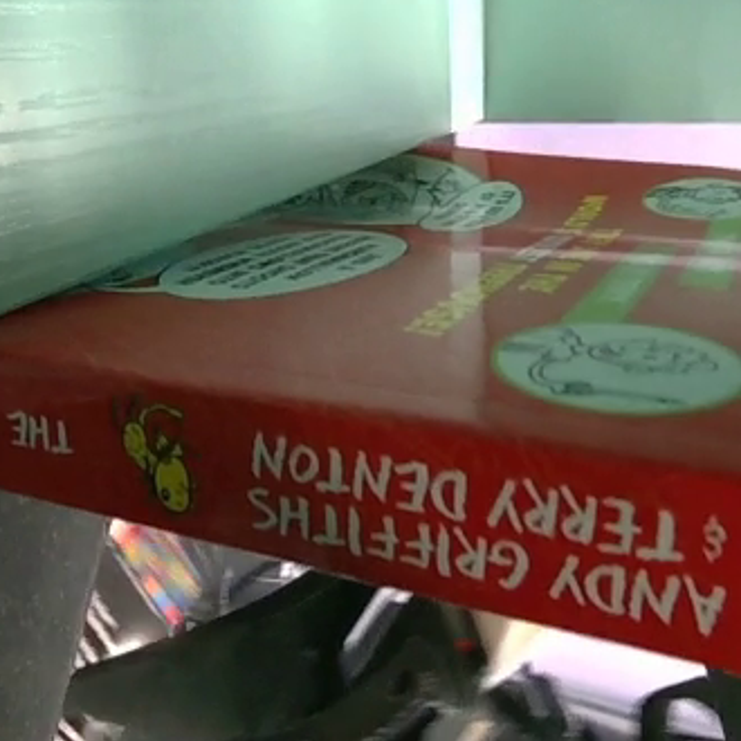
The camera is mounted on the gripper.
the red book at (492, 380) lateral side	Right.
